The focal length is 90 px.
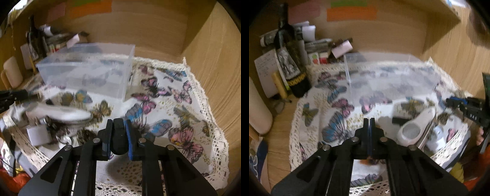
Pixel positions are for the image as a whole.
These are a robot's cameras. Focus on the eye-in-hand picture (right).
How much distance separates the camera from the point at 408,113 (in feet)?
0.65

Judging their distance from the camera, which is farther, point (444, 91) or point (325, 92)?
point (444, 91)

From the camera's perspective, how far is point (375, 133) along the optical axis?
0.09 meters

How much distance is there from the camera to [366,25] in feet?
0.98

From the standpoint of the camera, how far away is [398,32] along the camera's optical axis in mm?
350

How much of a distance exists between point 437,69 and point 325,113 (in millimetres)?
521

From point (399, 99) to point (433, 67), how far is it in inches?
14.28

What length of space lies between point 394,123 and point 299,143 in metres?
0.20

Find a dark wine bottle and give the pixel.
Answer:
(292, 60)

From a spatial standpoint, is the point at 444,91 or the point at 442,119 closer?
the point at 442,119

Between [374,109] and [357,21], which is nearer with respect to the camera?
[374,109]

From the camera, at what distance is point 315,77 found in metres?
0.27

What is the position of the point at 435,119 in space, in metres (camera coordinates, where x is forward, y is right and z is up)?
(0.186, 0.167, -0.056)

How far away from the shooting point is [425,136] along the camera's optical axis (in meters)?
0.13

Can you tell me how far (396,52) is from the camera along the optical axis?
1.403 ft

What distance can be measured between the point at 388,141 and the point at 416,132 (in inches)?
3.23

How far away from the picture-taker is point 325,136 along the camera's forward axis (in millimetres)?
145

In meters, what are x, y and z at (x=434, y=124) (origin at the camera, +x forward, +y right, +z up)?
(0.142, 0.127, -0.052)
